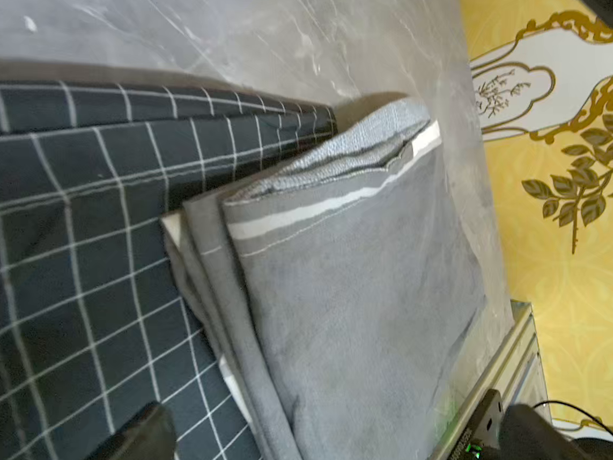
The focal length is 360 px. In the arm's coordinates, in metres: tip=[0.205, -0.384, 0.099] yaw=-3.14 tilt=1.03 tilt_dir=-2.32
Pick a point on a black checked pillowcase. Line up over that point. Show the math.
Black checked pillowcase: at (9, 242)
Going straight down, the gripper lands at: (184, 381)
Error right in the image ≈ -0.063 m
Error up in the image ≈ 0.045 m
Image right, in the arm's axes = (cos(yaw), sin(yaw)) = (cos(-3.14), sin(-3.14)) = (-1.000, -0.002)
Image up, in the arm's axes = (-sin(yaw), cos(yaw)) = (0.002, -1.000)
Move = error right × image right + error up × image up = -0.063 × (-1.000, -0.002) + 0.045 × (0.002, -1.000) = (0.063, -0.045) m
Target = tip + move = (0.205, -0.384) + (0.063, -0.045) = (0.268, -0.429) m
Distance to move = √(0.063² + (-0.045)²) = 0.077 m
Lined up already (within 0.02 m)? 0.077 ≥ 0.02, so no
